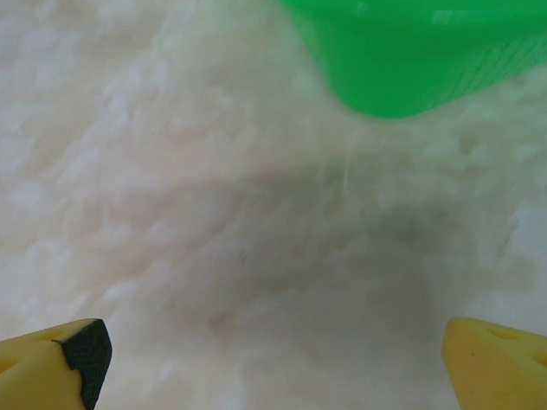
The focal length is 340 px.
1. From the viewpoint of this shot, is the surface at 305,383 under 20 cm away?
Yes.
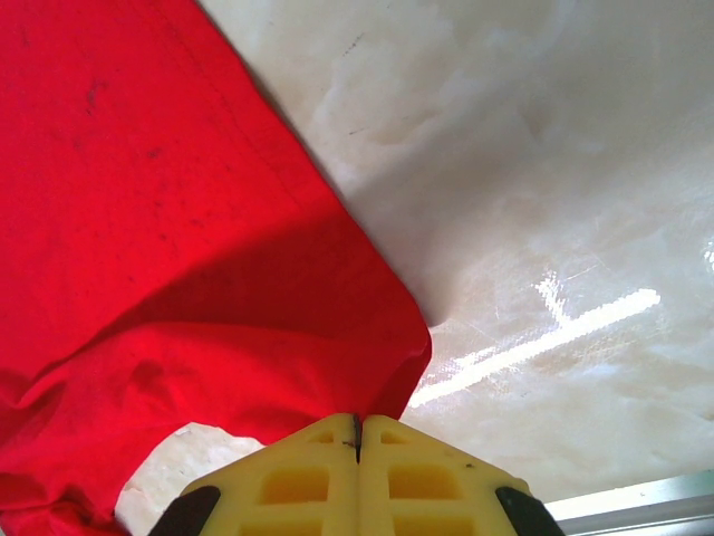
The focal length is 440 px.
2. From the viewpoint of this shot, is the surface at 591,38 under 18 cm away?
Yes.
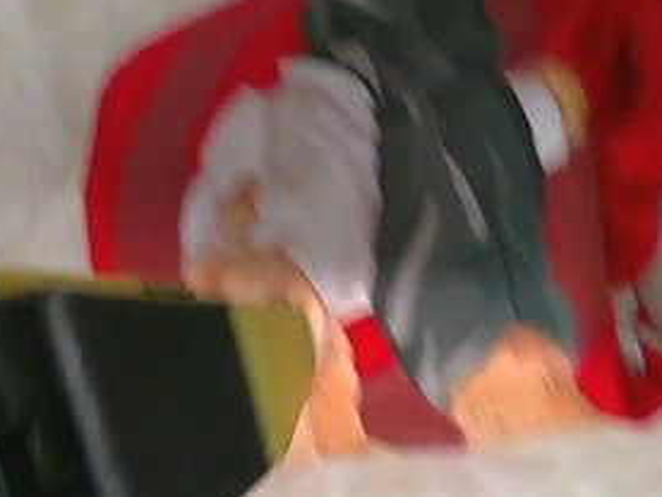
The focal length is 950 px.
3. From the viewpoint of this shot, is the surface at 147,8 under 20 cm away?
No.
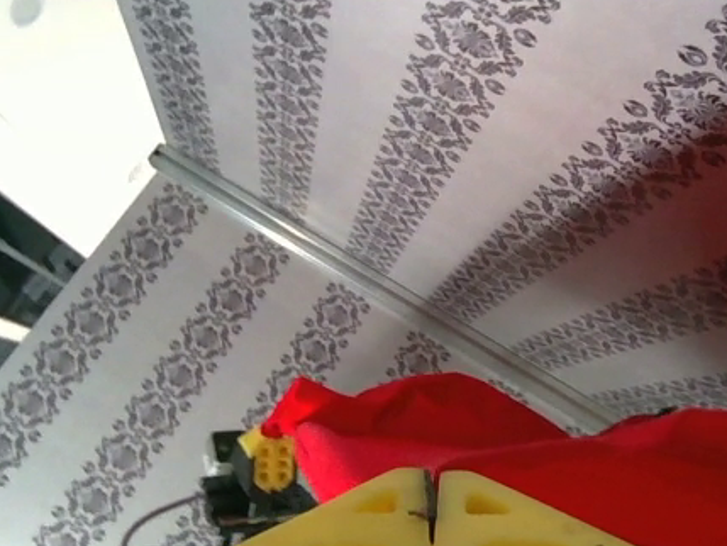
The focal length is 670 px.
4. From the viewpoint of this shot, is the surface at 172,331 under 50 cm away?
No.
